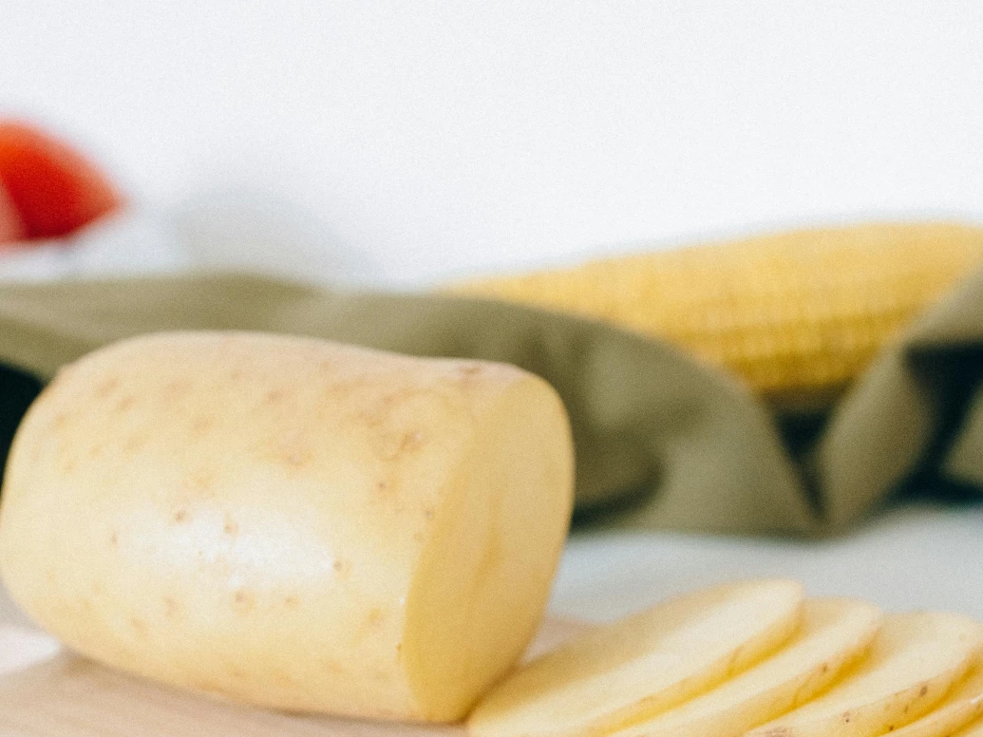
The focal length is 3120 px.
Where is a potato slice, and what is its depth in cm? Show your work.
Pixel: (636, 664)
Endpoints: (471, 736), (802, 593)
Apparent size = √((802 - 471)² + (736 - 593)²) = 361 px
Real size ≈ 6.3 cm
Distance from the camera = focal length × real size / apparent size = 3120 × 6.3 / 361 = 54.4 cm
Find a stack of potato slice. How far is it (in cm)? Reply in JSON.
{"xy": [788, 691], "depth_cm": 52.3}
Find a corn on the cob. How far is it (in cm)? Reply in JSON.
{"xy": [768, 296], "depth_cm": 79.8}
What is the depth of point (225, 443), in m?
0.56
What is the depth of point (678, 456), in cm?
73.9
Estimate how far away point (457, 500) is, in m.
0.54
